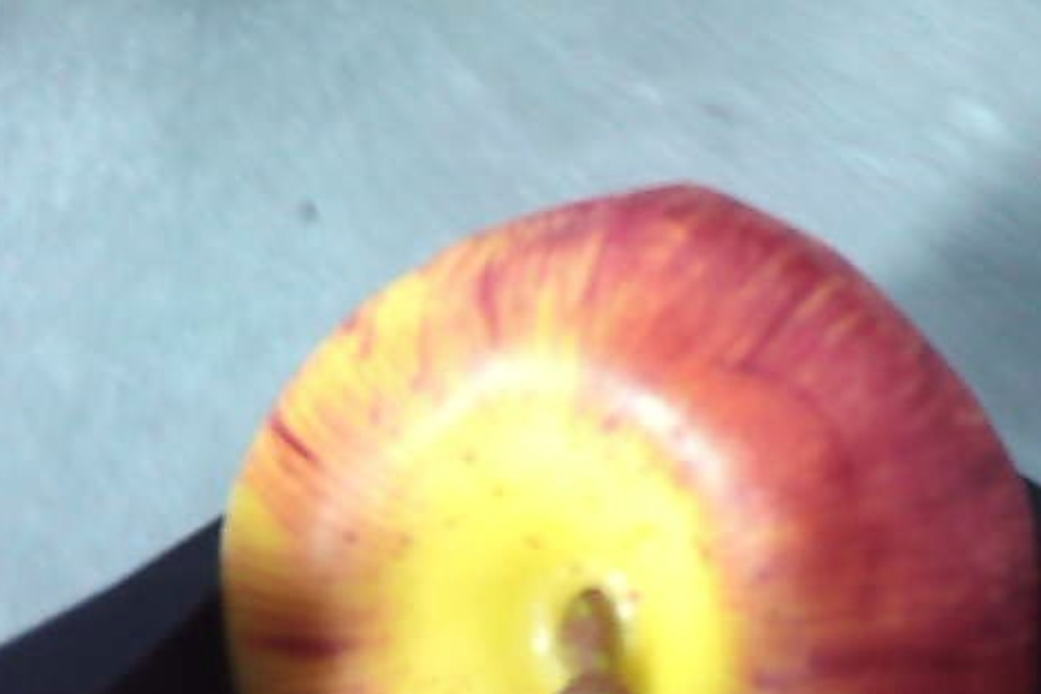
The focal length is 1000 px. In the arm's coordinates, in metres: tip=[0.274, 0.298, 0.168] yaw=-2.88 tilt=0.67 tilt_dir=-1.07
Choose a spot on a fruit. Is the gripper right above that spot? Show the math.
Fruit: pixel (641, 494)
Going straight down, the gripper lands at: (653, 467)
Gap right in the image ~ 0.008 m
Gap up in the image ~ -0.004 m
Image right, in the arm's axes = (cos(yaw), sin(yaw)) = (cos(-2.88), sin(-2.88)) = (-0.966, -0.259)
Image up, in the arm's axes = (-sin(yaw), cos(yaw)) = (0.259, -0.966)
Move = gap right * image right + gap up * image up = 0.008 * (-0.966, -0.259) + (-0.004) * (0.259, -0.966) = (-0.009, 0.002) m
Target = tip + move = (0.274, 0.298) + (-0.009, 0.002) = (0.265, 0.300) m
Distance to move = sqrt((-0.009)**2 + 0.002**2) = 0.009 m
Lined up (within 0.02 m)? 0.009 < 0.02, so yes
